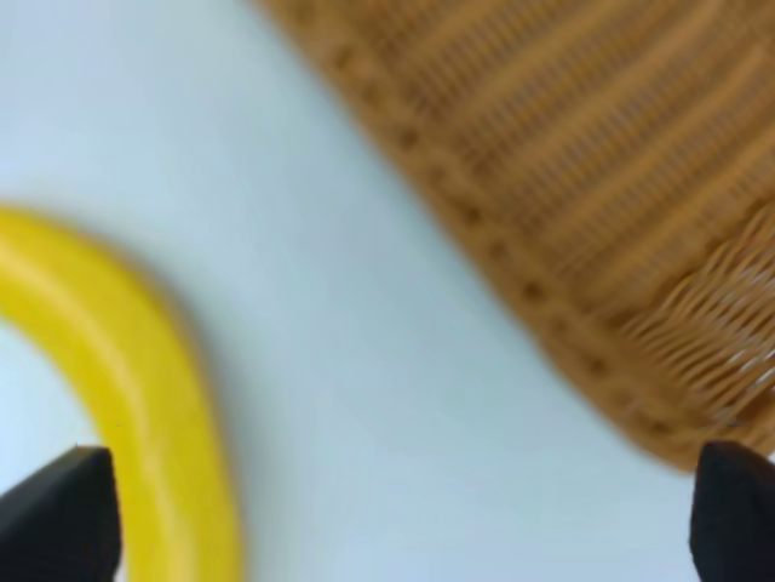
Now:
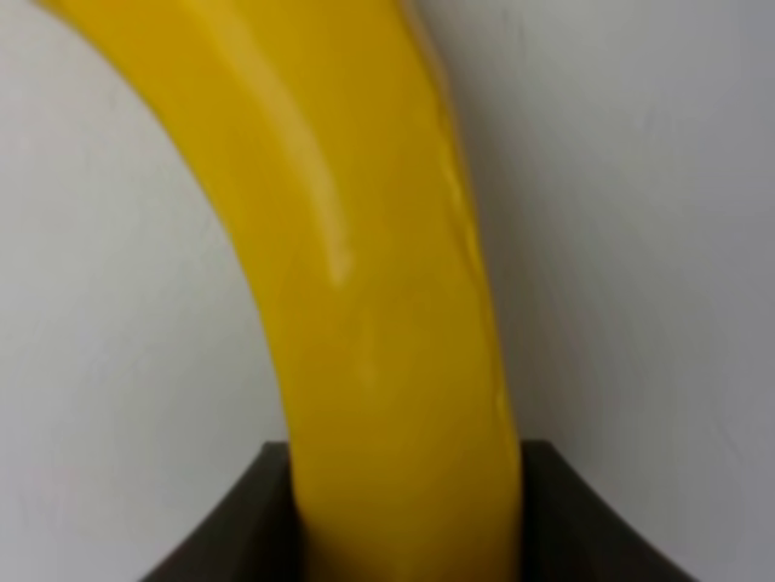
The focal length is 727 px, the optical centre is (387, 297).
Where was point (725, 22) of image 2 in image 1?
[318, 296]
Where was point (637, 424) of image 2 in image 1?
[303, 504]
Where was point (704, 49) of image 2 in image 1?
[309, 309]
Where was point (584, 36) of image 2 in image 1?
[249, 307]
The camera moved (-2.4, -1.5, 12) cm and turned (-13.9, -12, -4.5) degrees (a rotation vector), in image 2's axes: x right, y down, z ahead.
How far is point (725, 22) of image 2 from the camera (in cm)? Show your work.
In image 1: (318, 296)
Lens distortion: small
Corrected for the turn = (318, 296) rotated by (13.9, 12, 4.5) degrees = (479, 116)
Parallax in x = 479 - 725 = -246 px
Pixels from centre = 479 - 387 = 92 px
Depth = (focal length * move right - pixels from centre * move ahead) / parallax = (727 * (-2.4) - 92 * 12) / (-246) = (-1744.8 - 1104) / (-246) = -2848.8 / (-246) = 11.6 cm
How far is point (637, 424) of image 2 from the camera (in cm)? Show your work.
In image 1: (303, 504)
Lens distortion: small
Corrected for the turn = (303, 504) rotated by (13.9, 12, 4.5) degrees = (448, 320)
Parallax in x = 448 - 637 = -189 px
Pixels from centre = 448 - 387 = 61 px
Depth = (focal length * move right - pixels from centre * move ahead) / parallax = (727 * (-2.4) - 61 * 12) / (-189) = (-1744.8 - 732) / (-189) = -2476.8 / (-189) = 13.1 cm
